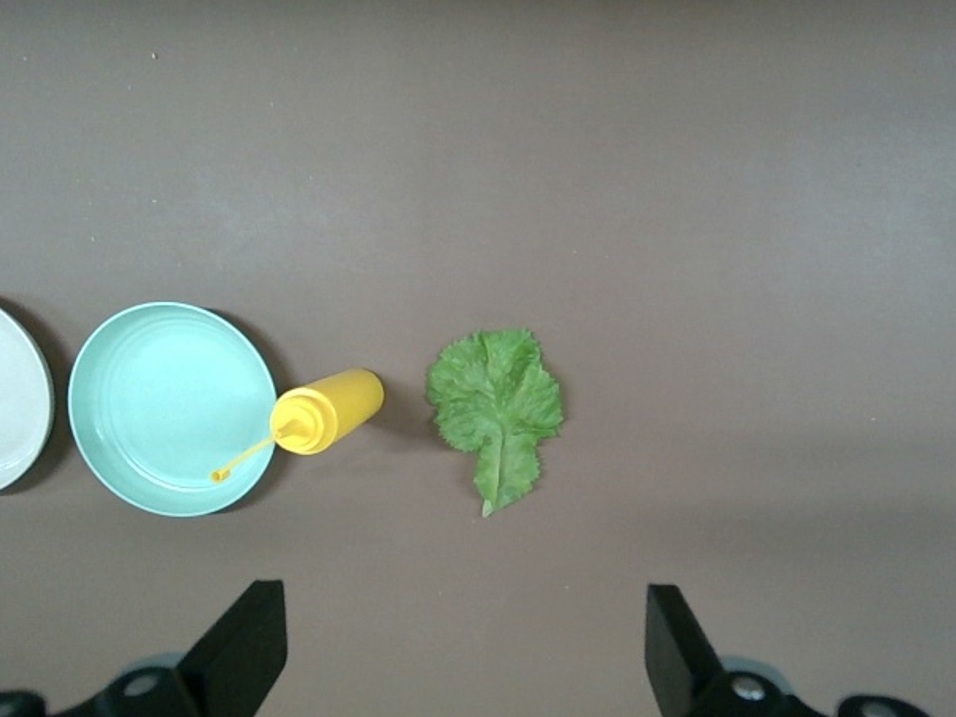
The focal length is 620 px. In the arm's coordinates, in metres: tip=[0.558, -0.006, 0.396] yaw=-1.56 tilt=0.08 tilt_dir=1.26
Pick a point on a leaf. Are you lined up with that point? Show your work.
Leaf: at (496, 396)
Spot straight below the gripper: (526, 402)
Gap right in the image ≈ -0.027 m
Gap up in the image ≈ 0.005 m
Image right, in the arm's axes = (cos(yaw), sin(yaw)) = (cos(-1.56), sin(-1.56)) = (0.011, -1.000)
Image up, in the arm's axes = (-sin(yaw), cos(yaw)) = (1.000, 0.011)
Move = gap right × image right + gap up × image up = -0.027 × (0.011, -1.000) + 0.005 × (1.000, 0.011) = (0.005, 0.027) m
Target = tip + move = (0.558, -0.006) + (0.005, 0.027) = (0.563, 0.021) m
Length of the move = √(0.005² + 0.027²) = 0.027 m
Lined up (within 0.02 m)? 0.027 ≥ 0.02, so no
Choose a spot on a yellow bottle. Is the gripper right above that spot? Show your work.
Yellow bottle: at (312, 415)
Spot straight below the gripper: (526, 402)
Gap right in the image ≈ -0.141 m
Gap up in the image ≈ 0.011 m, ignoring height (the point only appears below the landing spot because of the viewpoint)
Image right, in the arm's axes = (cos(yaw), sin(yaw)) = (cos(-1.56), sin(-1.56)) = (0.011, -1.000)
Image up, in the arm's axes = (-sin(yaw), cos(yaw)) = (1.000, 0.011)
Move = gap right × image right + gap up × image up = -0.141 × (0.011, -1.000) + 0.011 × (1.000, 0.011) = (0.009, 0.141) m
Target = tip + move = (0.558, -0.006) + (0.009, 0.141) = (0.567, 0.135) m
Length of the move = √(0.009² + 0.141²) = 0.141 m
Lined up (within 0.02 m)? 0.141 ≥ 0.02, so no
